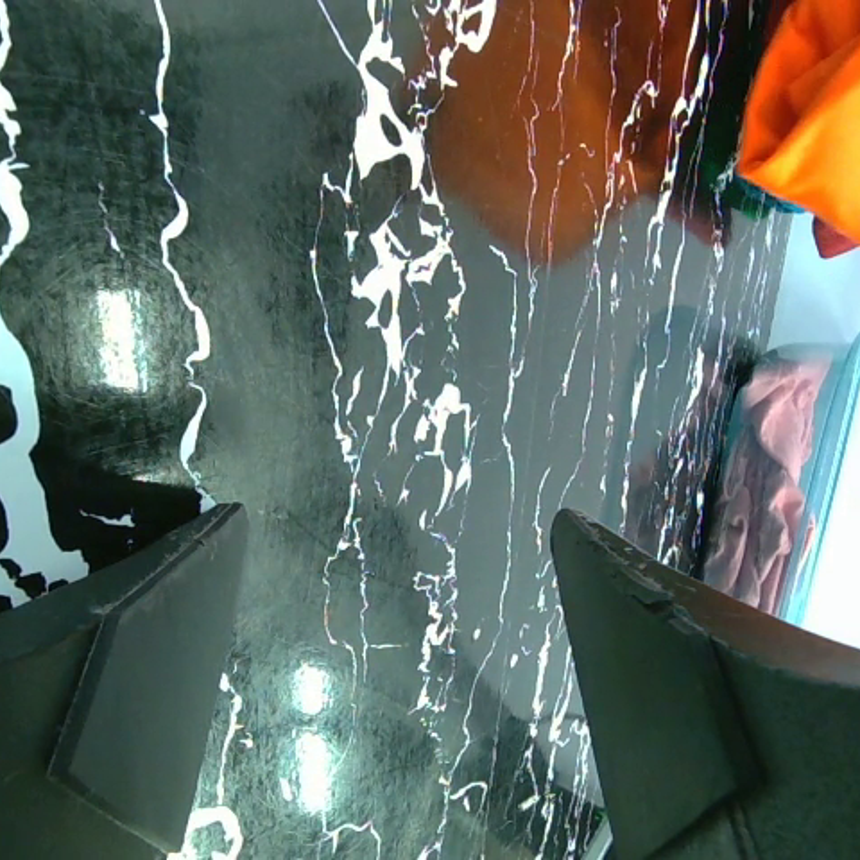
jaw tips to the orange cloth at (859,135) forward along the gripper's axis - 25.7cm
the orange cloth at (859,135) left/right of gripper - right
